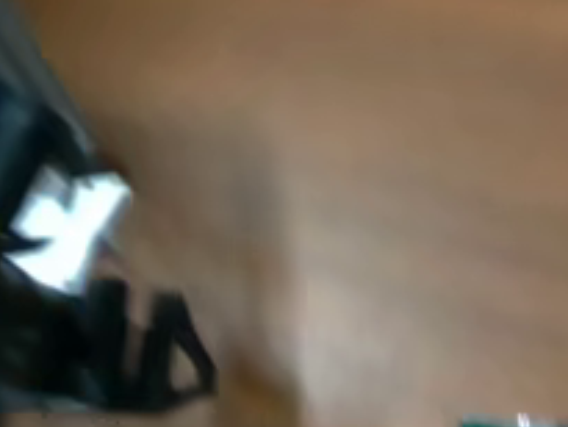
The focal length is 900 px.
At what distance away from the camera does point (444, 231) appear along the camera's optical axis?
0.590 m

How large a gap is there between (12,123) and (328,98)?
1.108ft

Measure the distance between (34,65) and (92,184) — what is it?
0.167 metres

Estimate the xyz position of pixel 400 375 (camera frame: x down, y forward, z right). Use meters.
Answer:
(0.094, 0.546, 0.069)

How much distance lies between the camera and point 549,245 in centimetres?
55.7

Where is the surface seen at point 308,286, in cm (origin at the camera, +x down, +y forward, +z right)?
(4.7, 60.4, 1.7)

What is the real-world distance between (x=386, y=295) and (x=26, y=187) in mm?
257

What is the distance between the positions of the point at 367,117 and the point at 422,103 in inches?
1.68

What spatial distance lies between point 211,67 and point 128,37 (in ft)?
0.378

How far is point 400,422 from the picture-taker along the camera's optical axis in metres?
0.531

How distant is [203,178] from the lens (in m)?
0.695

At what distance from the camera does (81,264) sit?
19.17 inches

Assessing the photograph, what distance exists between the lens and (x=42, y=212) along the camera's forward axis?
1.609 feet

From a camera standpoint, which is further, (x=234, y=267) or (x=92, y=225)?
(x=234, y=267)

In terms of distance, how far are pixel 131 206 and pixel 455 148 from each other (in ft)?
0.833

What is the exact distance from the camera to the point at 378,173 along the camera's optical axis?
2.087 ft

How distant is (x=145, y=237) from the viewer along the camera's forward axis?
2.238ft

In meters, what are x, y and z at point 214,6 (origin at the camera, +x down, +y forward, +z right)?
(-0.190, 0.811, -0.063)

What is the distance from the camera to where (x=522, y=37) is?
2.165 ft

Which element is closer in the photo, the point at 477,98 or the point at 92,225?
the point at 92,225
